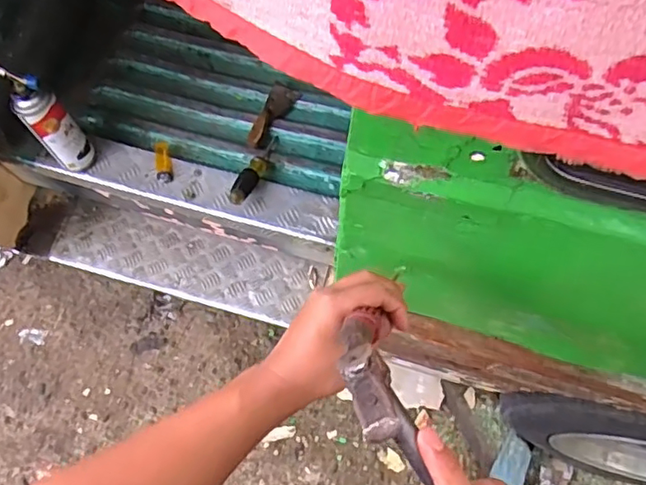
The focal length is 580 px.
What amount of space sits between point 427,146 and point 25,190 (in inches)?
36.39

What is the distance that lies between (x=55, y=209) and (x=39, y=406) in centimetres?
45.3

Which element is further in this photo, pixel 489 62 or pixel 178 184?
pixel 178 184

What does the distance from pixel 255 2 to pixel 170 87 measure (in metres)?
0.733

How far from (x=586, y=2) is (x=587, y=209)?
19.8 cm

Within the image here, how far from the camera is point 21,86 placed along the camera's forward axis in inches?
32.26

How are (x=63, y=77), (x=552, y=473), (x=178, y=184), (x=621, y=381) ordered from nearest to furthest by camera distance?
(x=621, y=381), (x=178, y=184), (x=63, y=77), (x=552, y=473)

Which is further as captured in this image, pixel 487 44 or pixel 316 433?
pixel 316 433

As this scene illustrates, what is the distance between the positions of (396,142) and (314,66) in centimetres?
9.5

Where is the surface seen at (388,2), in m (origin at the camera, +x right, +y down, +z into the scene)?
(0.038, -0.141, 0.340)

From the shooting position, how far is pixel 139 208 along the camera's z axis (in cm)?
102.7

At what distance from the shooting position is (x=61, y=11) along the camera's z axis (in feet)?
3.351

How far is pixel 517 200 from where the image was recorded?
1.567 ft

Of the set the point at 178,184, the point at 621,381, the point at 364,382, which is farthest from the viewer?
the point at 178,184

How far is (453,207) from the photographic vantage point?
505 mm

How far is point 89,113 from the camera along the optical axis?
1056 millimetres

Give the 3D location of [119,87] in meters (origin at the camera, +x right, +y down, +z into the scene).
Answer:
(-0.387, -0.295, 1.076)

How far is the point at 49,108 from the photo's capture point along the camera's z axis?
0.860 meters

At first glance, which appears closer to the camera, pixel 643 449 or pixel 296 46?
pixel 296 46

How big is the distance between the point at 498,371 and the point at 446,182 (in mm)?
467

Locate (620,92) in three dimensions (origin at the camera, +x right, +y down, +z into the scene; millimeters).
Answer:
(176, -89, 352)

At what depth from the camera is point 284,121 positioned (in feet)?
3.410

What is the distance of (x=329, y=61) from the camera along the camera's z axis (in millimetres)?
399
